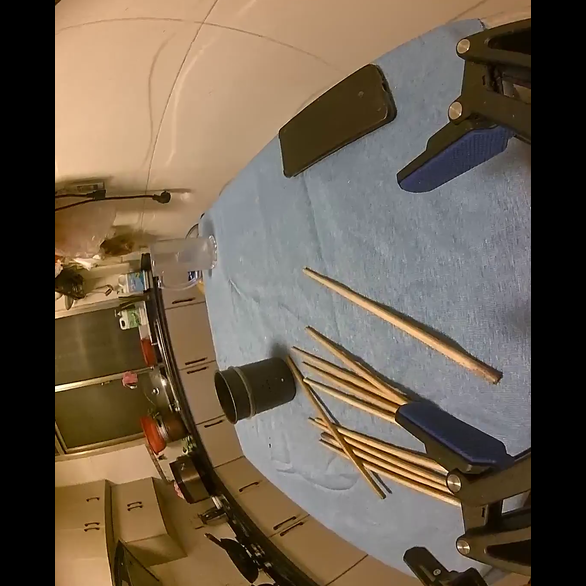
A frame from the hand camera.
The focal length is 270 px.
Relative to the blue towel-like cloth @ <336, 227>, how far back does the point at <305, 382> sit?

3.1 inches

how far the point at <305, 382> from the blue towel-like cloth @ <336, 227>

8.3 inches

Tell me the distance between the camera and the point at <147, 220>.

34.7 inches

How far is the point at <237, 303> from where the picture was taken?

20.6 inches

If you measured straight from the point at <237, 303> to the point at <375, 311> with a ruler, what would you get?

13.5 inches

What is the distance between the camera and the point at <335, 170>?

10.2 inches

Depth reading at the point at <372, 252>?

9.3 inches

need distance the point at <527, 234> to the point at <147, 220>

42.4 inches

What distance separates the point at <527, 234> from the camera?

4.6 inches

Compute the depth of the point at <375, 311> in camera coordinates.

9.3 inches

